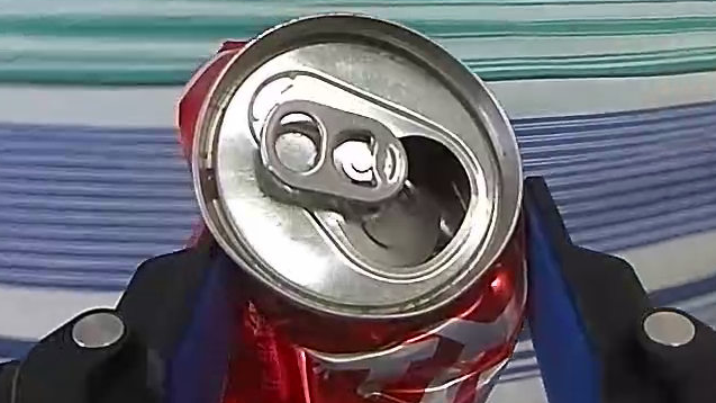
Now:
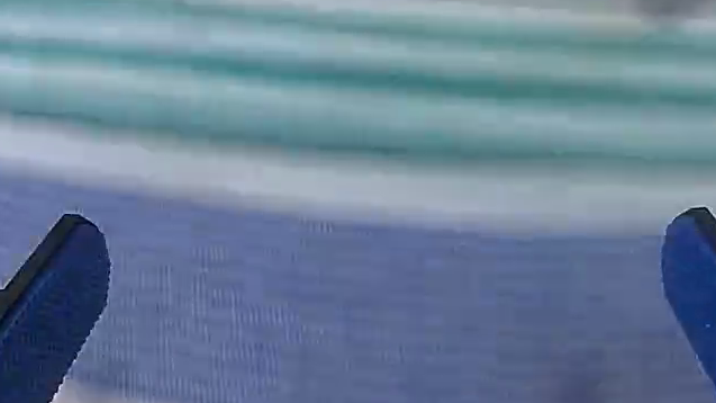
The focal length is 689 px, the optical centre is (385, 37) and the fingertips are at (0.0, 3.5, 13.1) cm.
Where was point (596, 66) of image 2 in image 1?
[328, 10]
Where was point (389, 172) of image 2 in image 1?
[165, 99]
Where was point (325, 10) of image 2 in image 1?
out of view
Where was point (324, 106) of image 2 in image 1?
[116, 53]
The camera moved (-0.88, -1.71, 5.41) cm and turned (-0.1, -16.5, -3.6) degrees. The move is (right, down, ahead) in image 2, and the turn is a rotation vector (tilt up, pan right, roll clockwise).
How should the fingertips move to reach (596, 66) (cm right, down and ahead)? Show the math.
Match in image 1: (328, 10)
Lens distortion: too large to triangulate
Estimated depth ≈ 18.7 cm
Right of the camera ≈ 5.9 cm
Down from the camera ≈ 0.8 cm
From the fingertips = (right, down, depth) - fingertips = (5.9, 0.8, 18.7) - (0.0, 3.5, 13.1) = (5.9, -2.7, 5.6) cm
If I closed now, would that point be between the fingertips? no
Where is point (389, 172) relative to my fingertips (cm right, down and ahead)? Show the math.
Match in image 1: (165, 99)
Lens distortion: small
With the camera's turn undone = (165, 99) rotated by (0.1, 16.5, 3.6) degrees = (367, 88)
Shift in y = 88 - 172 = -84 px
Pixels from centre = 88 - 37 = 51 px
Depth = (focal length × move down - pixels from centre × move ahead) / shift = (689 × (-1.71) - 51 × 5.41) / (-84) = (-1178.19 - 275.91) / (-84) = -1454.1 / (-84) = 17.3 cm
Right of the camera = (x - centre x) × depth / focal length = (389 - 385) × 17.3 / 689 = 0.1 cm
Down from the camera = (y - centre y) × depth / focal length = (172 - 37) × 17.3 / 689 = 3.4 cm
From the fingertips = (right, down, depth) - fingertips = (0.1, 3.4, 17.3) - (0.0, 3.5, 13.1) = (0.1, -0.1, 4.2) cm
If I closed now, would that point be between the fingertips? no
